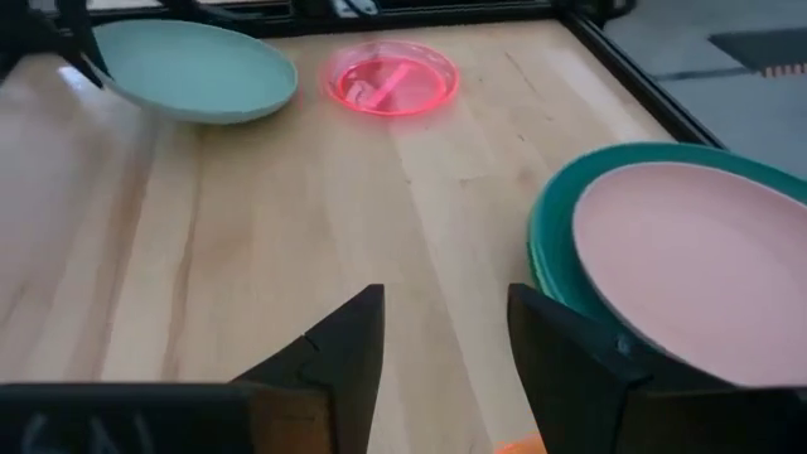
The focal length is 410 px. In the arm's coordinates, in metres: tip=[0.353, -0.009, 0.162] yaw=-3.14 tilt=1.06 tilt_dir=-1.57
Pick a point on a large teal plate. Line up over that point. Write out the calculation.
Large teal plate: pixel (559, 275)
Spot straight below the gripper: (419, 449)
Error right in the picture ≈ 0.092 m
Error up in the picture ≈ 0.096 m
Picture right, in the arm's axes = (cos(yaw), sin(yaw)) = (cos(-3.14), sin(-3.14)) = (-1.000, -0.002)
Picture up, in the arm's axes = (-sin(yaw), cos(yaw)) = (0.002, -1.000)
Move = error right * picture right + error up * picture up = 0.092 * (-1.000, -0.002) + 0.096 * (0.002, -1.000) = (-0.092, -0.096) m
Target = tip + move = (0.353, -0.009) + (-0.092, -0.096) = (0.261, -0.105) m
Distance to move = sqrt((-0.092)^2 + (-0.096)^2) = 0.133 m
Already lined up (within 0.02 m)? 0.133 >= 0.02, so no
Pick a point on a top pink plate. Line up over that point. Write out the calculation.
Top pink plate: pixel (690, 235)
Spot straight below the gripper: (419, 449)
Error right in the picture ≈ 0.213 m
Error up in the picture ≈ 0.147 m
Picture right, in the arm's axes = (cos(yaw), sin(yaw)) = (cos(-3.14), sin(-3.14)) = (-1.000, -0.002)
Picture up, in the arm's axes = (-sin(yaw), cos(yaw)) = (0.002, -1.000)
Move = error right * picture right + error up * picture up = 0.213 * (-1.000, -0.002) + 0.147 * (0.002, -1.000) = (-0.213, -0.147) m
Target = tip + move = (0.353, -0.009) + (-0.213, -0.147) = (0.140, -0.156) m
Distance to move = sqrt((-0.213)^2 + (-0.147)^2) = 0.259 m
Already lined up (within 0.02 m)? 0.259 >= 0.02, so no
